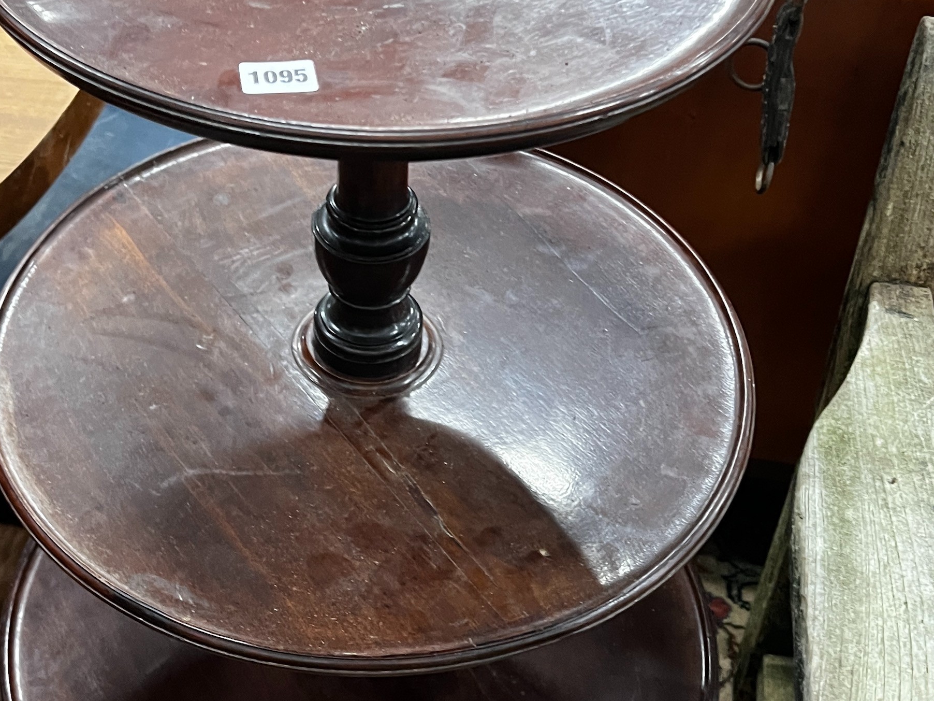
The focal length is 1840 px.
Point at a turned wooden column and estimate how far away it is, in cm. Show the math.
Location: (369, 271)
Endpoints: (366, 378), (371, 160)
Span in pixels = sqrt((371 - 366)^2 + (378 - 160)^2) = 218 px
Physical span: about 16.0 cm
Distance = focal length * physical span / span in pixels = 1840 * 16.0 / 218 = 135.0 cm
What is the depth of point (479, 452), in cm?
138.8
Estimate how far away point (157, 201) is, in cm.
157.1
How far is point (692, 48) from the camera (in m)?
1.10
